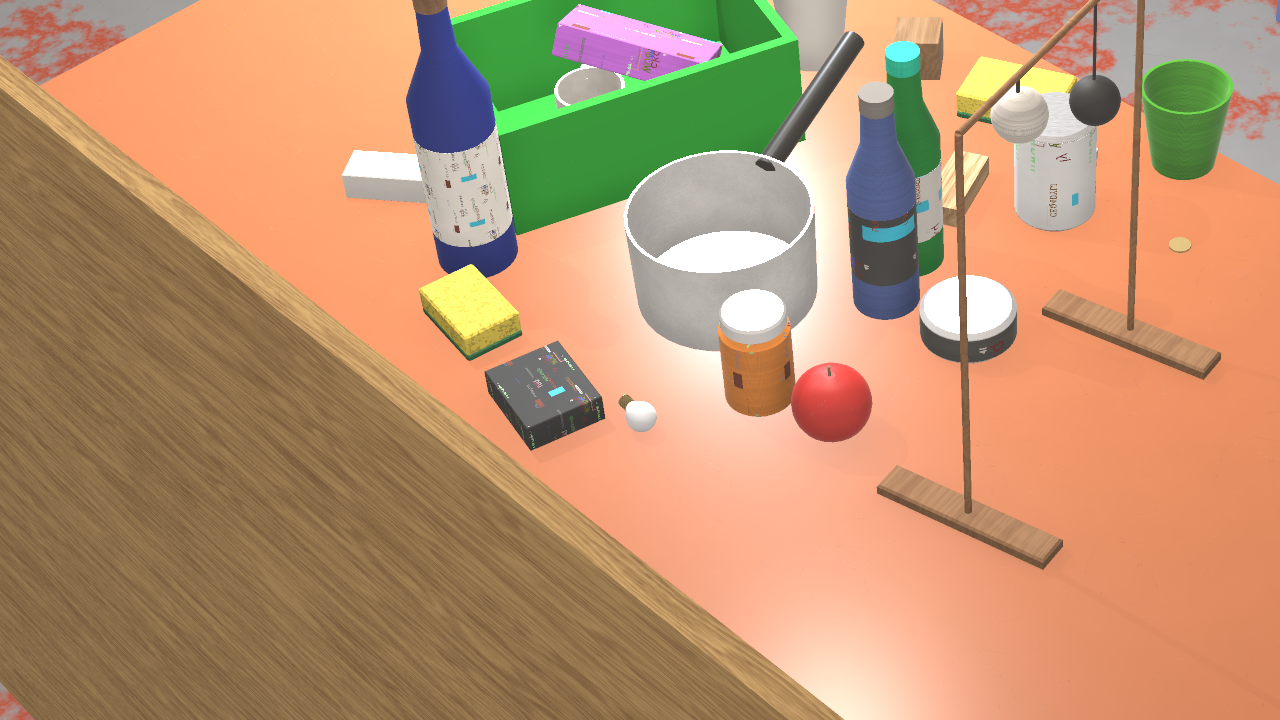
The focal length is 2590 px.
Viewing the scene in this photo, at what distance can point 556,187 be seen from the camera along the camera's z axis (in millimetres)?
2433

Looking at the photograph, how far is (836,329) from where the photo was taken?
230.9 centimetres

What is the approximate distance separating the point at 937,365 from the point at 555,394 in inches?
13.17

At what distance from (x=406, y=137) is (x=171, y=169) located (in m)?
0.24

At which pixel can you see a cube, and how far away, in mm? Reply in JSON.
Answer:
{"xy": [926, 40], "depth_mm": 2536}

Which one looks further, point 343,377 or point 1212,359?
point 1212,359

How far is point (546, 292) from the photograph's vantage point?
238.7 cm

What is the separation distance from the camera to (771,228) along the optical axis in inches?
94.47

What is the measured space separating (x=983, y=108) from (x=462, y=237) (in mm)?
660

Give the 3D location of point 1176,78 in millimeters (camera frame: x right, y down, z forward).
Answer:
(500, -262, 2411)

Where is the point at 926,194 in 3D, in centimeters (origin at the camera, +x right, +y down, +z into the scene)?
(25.3, -14.6, 228.8)

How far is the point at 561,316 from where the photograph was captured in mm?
2360

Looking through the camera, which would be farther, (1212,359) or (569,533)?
(1212,359)

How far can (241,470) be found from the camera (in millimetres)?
1817

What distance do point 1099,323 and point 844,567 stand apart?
0.35 m

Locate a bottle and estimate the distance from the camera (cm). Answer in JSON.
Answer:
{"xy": [458, 151], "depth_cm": 230.9}

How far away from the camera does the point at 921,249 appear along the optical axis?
2.33 meters

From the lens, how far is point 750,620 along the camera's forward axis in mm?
2066
